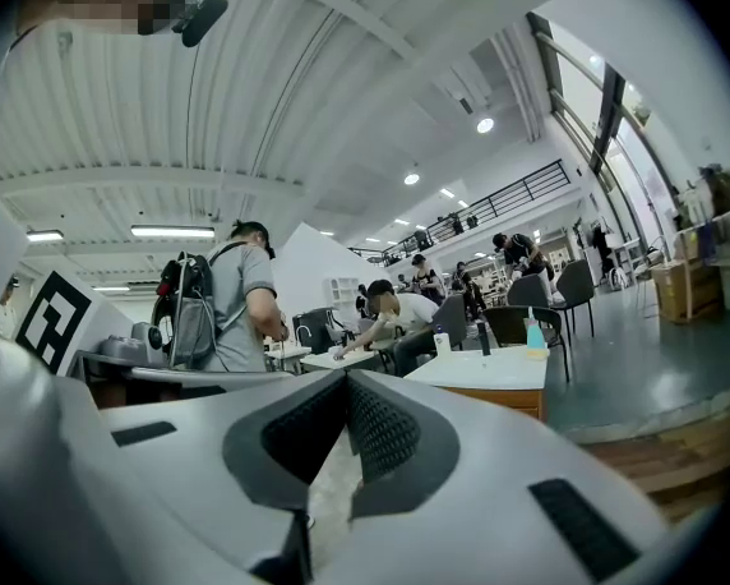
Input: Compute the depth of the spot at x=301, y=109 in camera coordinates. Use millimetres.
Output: The camera is 1164 mm from the spot at x=301, y=109.
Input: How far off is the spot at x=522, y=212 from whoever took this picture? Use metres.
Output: Close to 4.250 m.
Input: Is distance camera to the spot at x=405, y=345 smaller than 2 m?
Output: yes
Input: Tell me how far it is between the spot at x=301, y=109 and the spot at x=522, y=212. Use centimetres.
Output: Around 581.5 cm, point to point.
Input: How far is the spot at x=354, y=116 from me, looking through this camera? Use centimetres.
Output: The depth is 127.8 cm.
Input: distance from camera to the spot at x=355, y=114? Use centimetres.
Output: It's roughly 126.0 cm from the lens.
